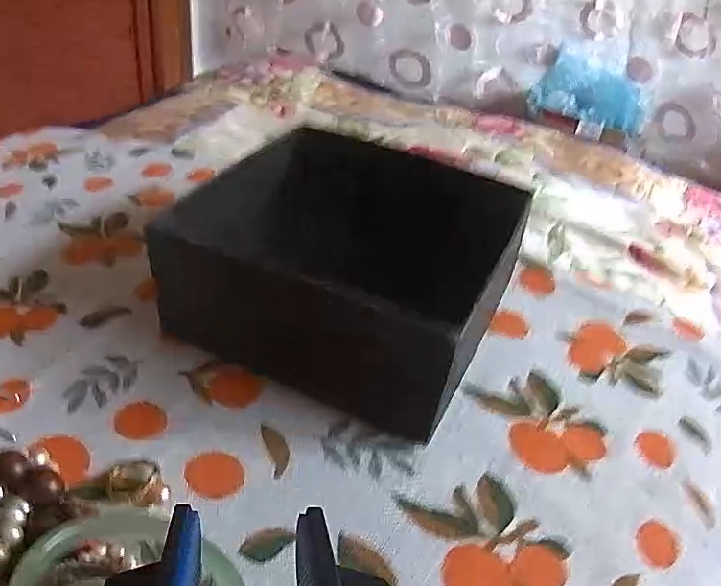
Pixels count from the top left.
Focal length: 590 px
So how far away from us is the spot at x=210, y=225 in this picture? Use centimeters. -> approximately 25.4 cm
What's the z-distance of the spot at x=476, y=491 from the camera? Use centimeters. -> approximately 20.4 cm
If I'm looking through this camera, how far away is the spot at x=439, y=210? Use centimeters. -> approximately 29.4 cm
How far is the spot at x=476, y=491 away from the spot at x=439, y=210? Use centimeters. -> approximately 14.4 cm
